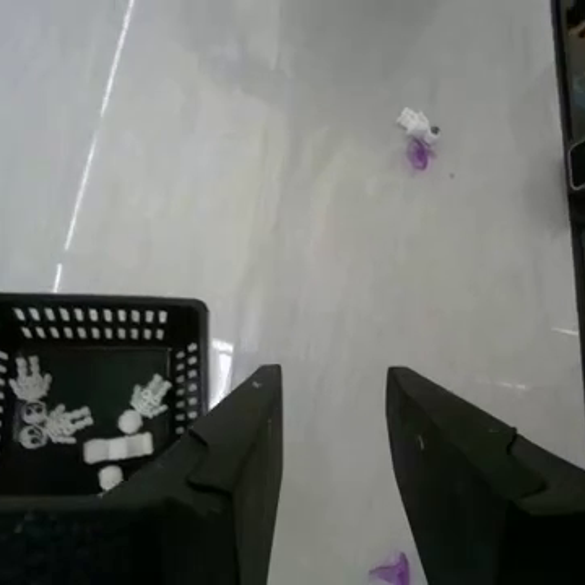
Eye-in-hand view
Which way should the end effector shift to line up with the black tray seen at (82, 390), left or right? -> left
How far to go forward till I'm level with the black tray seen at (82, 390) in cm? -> 15
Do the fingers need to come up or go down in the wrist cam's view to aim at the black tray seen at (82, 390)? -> down
